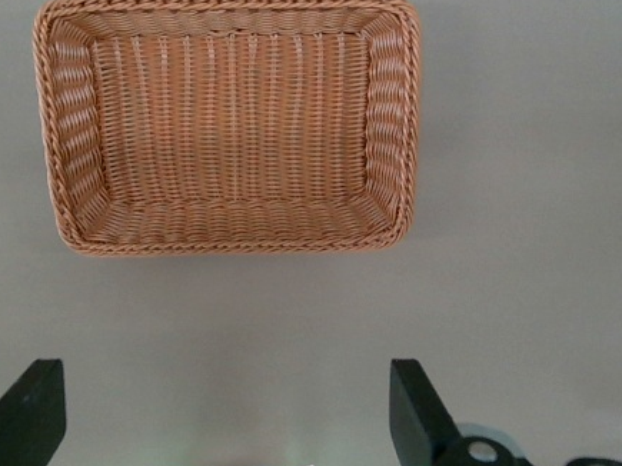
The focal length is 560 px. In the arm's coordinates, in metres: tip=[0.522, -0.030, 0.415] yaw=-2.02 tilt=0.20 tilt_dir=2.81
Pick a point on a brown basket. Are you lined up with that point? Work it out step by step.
Brown basket: at (219, 120)
Going straight down, the gripper lands at: (242, 109)
Gap right in the picture ≈ -0.024 m
Gap up in the picture ≈ -0.010 m
Picture right, in the arm's axes = (cos(yaw), sin(yaw)) = (cos(-2.02), sin(-2.02)) = (-0.434, -0.901)
Picture up, in the arm's axes = (-sin(yaw), cos(yaw)) = (0.901, -0.434)
Move = gap right * picture right + gap up * picture up = -0.024 * (-0.434, -0.901) + (-0.010) * (0.901, -0.434) = (0.001, 0.026) m
New position = tip + move = (0.522, -0.030) + (0.001, 0.026) = (0.523, -0.004) m
Length of the move = sqrt(0.001^2 + 0.026^2) = 0.026 m
Lined up (within 0.02 m)? 0.026 >= 0.02, so no
